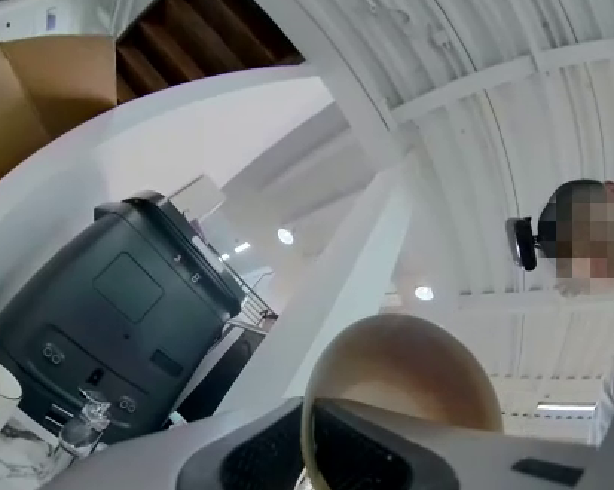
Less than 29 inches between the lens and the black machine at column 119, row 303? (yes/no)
yes
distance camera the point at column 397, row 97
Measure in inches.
58.7 inches
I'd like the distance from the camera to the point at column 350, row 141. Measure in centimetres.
312.4 centimetres
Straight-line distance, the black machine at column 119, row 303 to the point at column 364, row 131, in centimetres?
164.4 centimetres
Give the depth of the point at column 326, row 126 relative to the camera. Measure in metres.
3.150 metres
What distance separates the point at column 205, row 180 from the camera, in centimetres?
183.8 centimetres
